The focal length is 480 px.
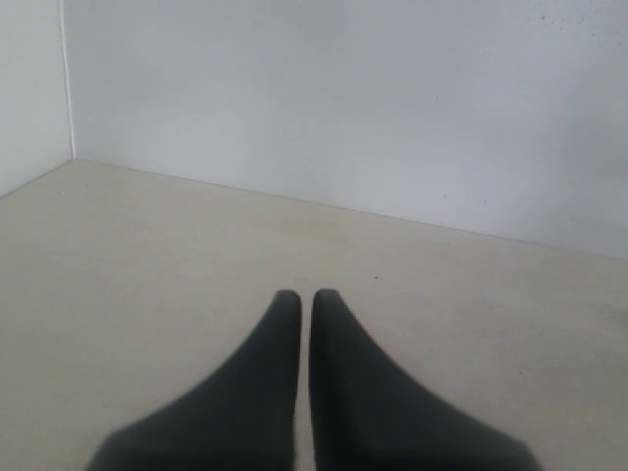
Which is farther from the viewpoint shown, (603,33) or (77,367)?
(603,33)

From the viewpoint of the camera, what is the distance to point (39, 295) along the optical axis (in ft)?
1.510

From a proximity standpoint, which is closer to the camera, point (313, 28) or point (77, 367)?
point (77, 367)

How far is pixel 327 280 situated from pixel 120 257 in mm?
229

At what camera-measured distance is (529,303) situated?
0.546 m

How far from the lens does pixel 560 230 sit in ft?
2.204

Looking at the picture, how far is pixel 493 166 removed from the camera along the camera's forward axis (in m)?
0.650

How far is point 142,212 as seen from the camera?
637mm

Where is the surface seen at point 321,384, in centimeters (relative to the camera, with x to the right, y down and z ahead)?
(0.2, 3.2, 9.0)

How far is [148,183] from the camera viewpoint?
719 mm

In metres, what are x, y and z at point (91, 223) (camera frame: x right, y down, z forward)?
(-0.270, 0.012, 0.595)

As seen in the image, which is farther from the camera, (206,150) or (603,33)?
(206,150)

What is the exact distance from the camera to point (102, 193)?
67.1 centimetres

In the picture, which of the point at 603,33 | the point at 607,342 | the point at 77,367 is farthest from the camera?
the point at 603,33

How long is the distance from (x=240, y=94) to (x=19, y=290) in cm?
36.4

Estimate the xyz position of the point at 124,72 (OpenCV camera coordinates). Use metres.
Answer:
(-0.266, -0.200, 0.688)

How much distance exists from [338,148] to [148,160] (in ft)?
0.973

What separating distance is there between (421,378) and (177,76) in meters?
0.508

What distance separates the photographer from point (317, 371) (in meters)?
0.098

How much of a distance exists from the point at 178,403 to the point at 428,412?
0.034 m

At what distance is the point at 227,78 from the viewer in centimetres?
66.4

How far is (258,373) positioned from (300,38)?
1.970 ft

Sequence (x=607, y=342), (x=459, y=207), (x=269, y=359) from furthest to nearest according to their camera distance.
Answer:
(x=459, y=207) > (x=607, y=342) > (x=269, y=359)
